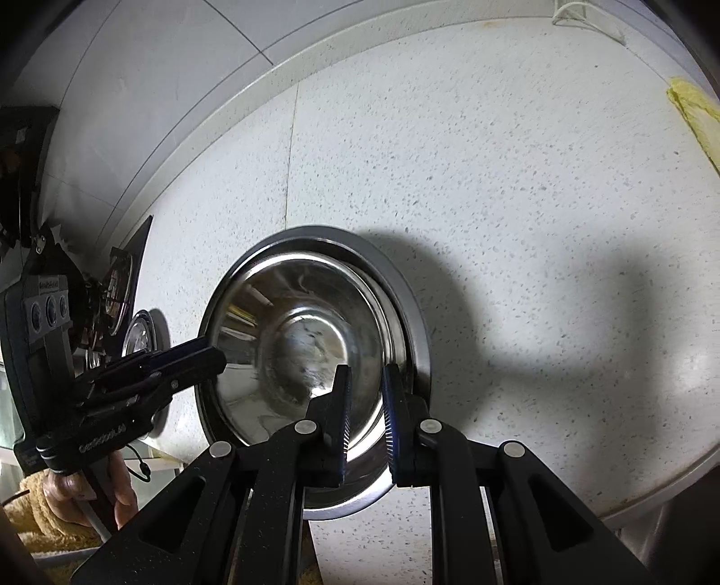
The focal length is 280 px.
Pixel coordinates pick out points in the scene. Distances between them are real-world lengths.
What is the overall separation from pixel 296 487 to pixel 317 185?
22.5cm

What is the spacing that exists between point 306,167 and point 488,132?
0.548 feet

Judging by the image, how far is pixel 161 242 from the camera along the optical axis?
384 mm

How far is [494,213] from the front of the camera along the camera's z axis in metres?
0.151

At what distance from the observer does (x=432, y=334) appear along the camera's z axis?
0.154 m

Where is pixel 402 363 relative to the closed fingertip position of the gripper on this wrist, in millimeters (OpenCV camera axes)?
(19, -8, 1)

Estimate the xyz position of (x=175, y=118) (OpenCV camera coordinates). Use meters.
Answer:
(-0.325, -0.326, 0.318)

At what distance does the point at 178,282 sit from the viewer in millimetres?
310

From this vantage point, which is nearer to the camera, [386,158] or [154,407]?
[154,407]

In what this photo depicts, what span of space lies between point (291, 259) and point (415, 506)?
0.550ft

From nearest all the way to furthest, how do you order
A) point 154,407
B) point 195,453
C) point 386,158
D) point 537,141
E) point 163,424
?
point 154,407
point 537,141
point 386,158
point 195,453
point 163,424

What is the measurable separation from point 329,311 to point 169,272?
0.317 m

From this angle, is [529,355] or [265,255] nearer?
[529,355]

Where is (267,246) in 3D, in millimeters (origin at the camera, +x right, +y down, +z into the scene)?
(-60, -36, 166)

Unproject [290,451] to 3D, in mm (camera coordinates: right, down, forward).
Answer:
(-19, 40, 66)

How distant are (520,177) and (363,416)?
0.178 metres

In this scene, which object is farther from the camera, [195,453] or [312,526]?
[195,453]

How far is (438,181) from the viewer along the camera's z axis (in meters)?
0.173

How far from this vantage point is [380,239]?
183mm

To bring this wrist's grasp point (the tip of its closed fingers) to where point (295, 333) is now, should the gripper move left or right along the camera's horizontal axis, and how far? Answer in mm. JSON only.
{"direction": "left", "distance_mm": 43}

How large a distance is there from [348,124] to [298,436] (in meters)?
0.264

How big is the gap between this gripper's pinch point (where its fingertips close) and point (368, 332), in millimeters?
28

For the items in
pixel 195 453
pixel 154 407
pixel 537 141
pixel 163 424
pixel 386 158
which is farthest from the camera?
pixel 163 424

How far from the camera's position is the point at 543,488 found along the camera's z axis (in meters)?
0.048

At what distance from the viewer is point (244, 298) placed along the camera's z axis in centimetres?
17.8

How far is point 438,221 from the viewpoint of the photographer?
0.167m

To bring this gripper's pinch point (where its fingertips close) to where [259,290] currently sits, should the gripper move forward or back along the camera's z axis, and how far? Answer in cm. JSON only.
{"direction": "forward", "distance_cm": 4.5}
